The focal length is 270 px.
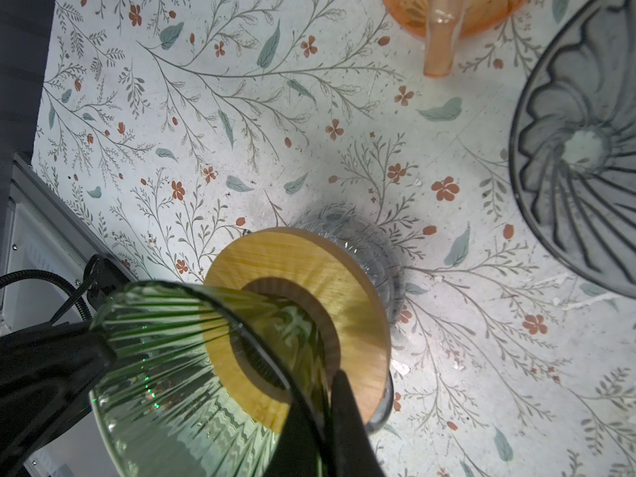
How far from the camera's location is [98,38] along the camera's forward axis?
0.951 ft

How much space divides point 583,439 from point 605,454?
0.044ft

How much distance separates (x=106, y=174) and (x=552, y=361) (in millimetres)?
460

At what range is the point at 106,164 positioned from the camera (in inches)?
12.60

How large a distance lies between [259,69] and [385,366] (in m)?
0.229

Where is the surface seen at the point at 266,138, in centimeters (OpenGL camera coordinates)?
(-4.5, 8.2, -23.4)

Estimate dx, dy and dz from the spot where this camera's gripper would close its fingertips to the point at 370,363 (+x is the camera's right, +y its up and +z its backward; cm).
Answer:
(2.1, -0.1, -1.8)

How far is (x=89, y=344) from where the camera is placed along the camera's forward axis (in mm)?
91

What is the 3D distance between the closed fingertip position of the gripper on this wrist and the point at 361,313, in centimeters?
3.0

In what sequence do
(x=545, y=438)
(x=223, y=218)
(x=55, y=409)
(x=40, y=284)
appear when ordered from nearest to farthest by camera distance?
(x=55, y=409), (x=545, y=438), (x=223, y=218), (x=40, y=284)

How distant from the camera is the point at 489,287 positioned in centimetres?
18.6

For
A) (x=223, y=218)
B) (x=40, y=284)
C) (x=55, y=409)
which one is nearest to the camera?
(x=55, y=409)

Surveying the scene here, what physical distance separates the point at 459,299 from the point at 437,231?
0.164 feet

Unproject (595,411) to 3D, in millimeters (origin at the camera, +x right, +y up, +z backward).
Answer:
(184, -107, -174)

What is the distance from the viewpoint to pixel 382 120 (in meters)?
0.194

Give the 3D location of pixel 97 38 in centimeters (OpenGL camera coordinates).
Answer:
(-23.6, 20.2, -29.0)

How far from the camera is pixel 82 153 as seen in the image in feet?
1.091

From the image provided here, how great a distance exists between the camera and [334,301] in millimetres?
115

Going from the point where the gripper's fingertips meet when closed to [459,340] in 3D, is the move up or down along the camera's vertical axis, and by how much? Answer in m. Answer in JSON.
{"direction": "down", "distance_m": 0.024}

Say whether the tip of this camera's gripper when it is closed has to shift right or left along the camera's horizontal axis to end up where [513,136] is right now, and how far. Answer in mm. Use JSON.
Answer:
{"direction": "right", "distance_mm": 74}

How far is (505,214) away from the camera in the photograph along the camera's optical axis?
0.574 feet

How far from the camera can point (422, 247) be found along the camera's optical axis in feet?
0.654

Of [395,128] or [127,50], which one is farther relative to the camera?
[127,50]

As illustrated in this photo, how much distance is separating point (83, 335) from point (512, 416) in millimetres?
261

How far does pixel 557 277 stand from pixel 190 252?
12.47 inches

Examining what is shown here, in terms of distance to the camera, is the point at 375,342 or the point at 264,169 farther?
the point at 264,169

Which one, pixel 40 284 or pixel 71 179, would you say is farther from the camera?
pixel 40 284
